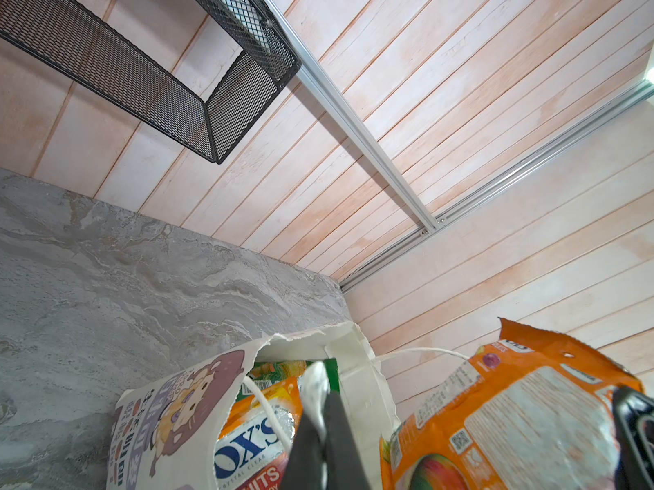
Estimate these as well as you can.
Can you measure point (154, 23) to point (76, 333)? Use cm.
35.1 cm
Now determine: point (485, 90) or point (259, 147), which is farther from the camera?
point (485, 90)
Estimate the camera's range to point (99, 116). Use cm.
35.6 cm
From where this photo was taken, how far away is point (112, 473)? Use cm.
24.0 cm
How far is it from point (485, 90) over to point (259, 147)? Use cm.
46.5 cm
